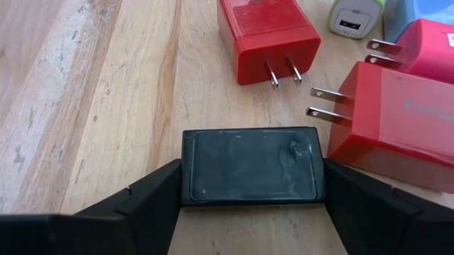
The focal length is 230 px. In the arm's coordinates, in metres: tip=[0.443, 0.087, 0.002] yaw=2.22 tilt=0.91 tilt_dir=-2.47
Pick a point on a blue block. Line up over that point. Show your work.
Blue block: at (404, 10)
Going straight down, the gripper lands at: (250, 166)
Offset right in the picture ≈ 0.093 m
Offset up in the picture ≈ 0.086 m
Picture right, in the arm's axes = (cos(yaw), sin(yaw)) = (cos(2.22), sin(2.22)) = (-0.605, 0.797)
Picture up, in the arm's axes = (-sin(yaw), cos(yaw)) = (-0.797, -0.605)
Move = offset right × picture right + offset up × picture up = 0.093 × (-0.605, 0.797) + 0.086 × (-0.797, -0.605) = (-0.125, 0.022) m
Goal = tip + move = (0.443, 0.087) + (-0.125, 0.022) = (0.318, 0.109) m
Distance to move = √((-0.125)² + 0.022²) = 0.127 m
Lined up before the move (within 0.02 m)? 0.127 ≥ 0.02, so no
